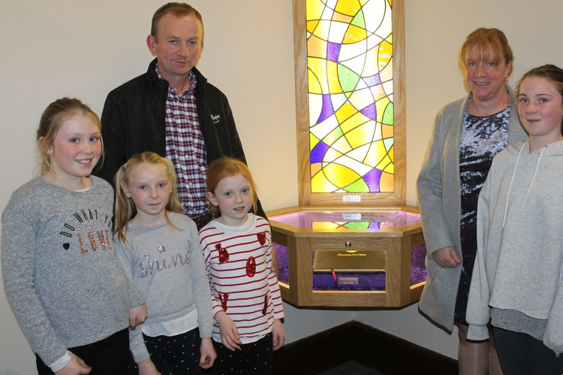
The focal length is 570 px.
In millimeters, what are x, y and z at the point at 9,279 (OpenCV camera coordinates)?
(-746, 251, 1595)

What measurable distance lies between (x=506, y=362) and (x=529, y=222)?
1.58ft

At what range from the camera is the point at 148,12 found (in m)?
2.48

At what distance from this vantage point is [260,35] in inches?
113

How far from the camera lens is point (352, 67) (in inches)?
118

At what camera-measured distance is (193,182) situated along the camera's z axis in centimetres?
229

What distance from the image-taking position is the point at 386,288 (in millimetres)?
2555

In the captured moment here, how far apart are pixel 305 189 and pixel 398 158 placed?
0.52 m

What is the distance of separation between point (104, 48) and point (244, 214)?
3.06 ft

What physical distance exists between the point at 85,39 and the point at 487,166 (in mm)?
1659

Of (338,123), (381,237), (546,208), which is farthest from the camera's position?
(338,123)

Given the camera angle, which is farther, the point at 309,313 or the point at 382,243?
the point at 309,313

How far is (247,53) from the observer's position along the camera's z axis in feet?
9.29

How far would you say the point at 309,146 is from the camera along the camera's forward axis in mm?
3077

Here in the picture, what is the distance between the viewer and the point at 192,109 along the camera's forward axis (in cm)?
230

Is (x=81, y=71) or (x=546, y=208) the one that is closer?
(x=546, y=208)

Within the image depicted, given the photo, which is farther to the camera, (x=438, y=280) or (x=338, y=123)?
(x=338, y=123)

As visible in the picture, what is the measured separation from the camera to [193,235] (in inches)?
80.5

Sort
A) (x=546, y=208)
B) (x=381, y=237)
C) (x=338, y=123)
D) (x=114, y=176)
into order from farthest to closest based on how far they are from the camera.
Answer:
(x=338, y=123) → (x=381, y=237) → (x=114, y=176) → (x=546, y=208)

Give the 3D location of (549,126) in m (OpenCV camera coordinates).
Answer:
(0.83, -0.19, 1.75)

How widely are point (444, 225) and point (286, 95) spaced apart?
1.16 meters

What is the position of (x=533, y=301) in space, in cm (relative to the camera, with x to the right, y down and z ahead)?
(76, 34, 171)

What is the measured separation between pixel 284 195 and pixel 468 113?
117 centimetres
